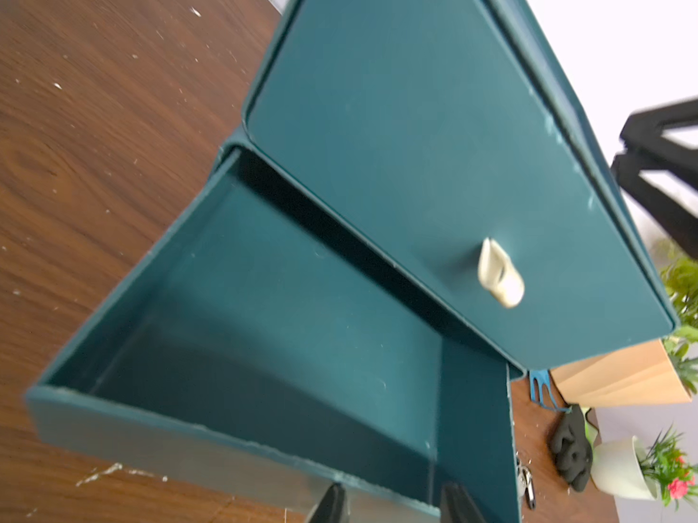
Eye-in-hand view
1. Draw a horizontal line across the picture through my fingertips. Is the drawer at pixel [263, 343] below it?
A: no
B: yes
A
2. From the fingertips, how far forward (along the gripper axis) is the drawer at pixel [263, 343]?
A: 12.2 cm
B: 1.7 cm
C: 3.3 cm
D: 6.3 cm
D
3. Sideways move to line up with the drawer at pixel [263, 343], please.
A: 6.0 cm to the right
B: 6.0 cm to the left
B
